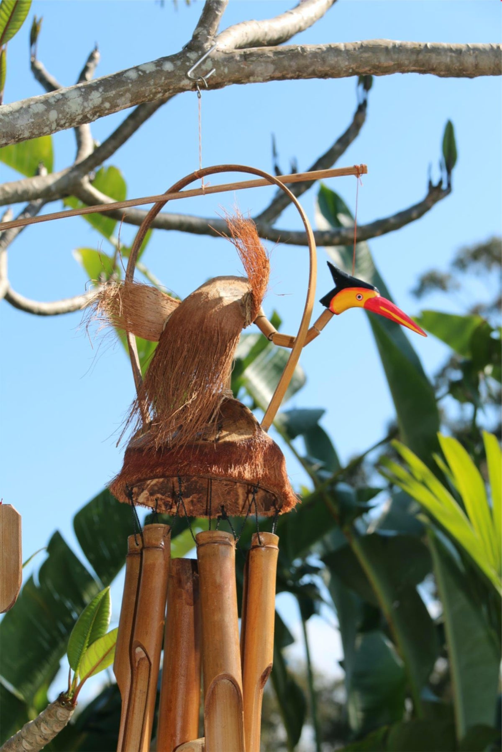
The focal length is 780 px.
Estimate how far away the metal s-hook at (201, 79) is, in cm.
171.5
